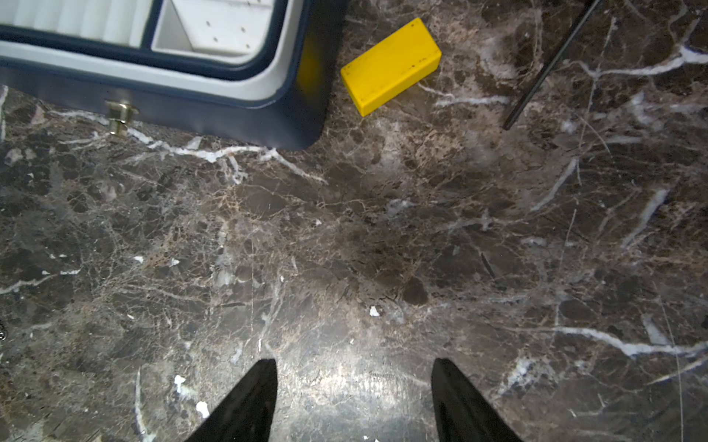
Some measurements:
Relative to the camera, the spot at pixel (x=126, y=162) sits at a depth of 7 in.
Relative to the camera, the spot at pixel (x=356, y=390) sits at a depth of 6 in.
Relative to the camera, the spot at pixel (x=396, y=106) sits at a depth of 7 in.
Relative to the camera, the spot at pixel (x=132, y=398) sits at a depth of 7 in.
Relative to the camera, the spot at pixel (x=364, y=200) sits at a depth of 7 in.
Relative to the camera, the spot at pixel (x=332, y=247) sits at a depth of 7 in.
